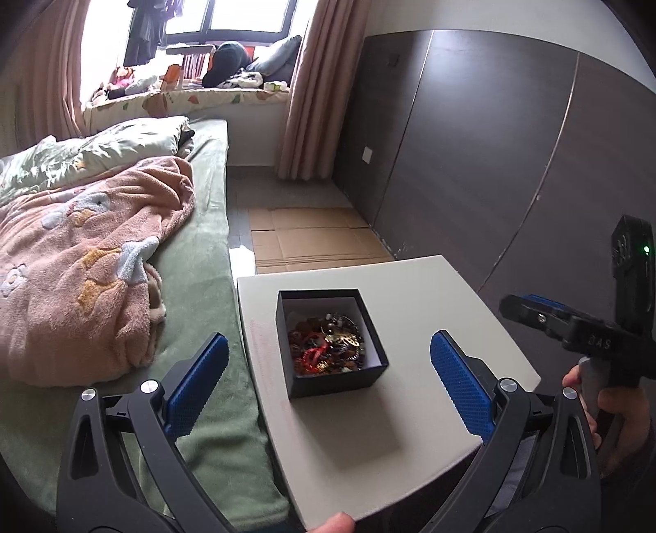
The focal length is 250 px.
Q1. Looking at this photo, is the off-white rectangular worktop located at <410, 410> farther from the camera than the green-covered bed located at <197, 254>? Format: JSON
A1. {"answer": false}

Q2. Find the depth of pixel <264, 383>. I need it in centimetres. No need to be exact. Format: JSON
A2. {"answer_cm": 26}

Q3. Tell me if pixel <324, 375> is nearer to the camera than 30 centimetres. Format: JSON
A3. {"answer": true}

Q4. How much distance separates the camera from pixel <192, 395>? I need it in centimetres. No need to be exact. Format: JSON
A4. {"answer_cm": 7}

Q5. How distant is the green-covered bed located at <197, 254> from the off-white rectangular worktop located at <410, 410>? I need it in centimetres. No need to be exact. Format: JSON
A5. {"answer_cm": 42}

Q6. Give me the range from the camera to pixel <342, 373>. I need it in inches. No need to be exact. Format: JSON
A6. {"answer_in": 9}

